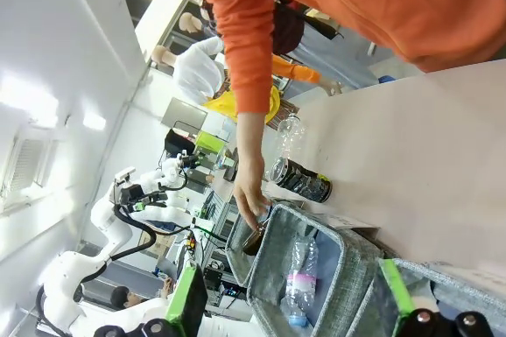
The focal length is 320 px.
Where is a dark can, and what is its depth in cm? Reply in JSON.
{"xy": [289, 174], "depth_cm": 63.6}
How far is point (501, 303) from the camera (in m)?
0.190
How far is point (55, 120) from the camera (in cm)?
254.6
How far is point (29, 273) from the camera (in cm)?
270.5
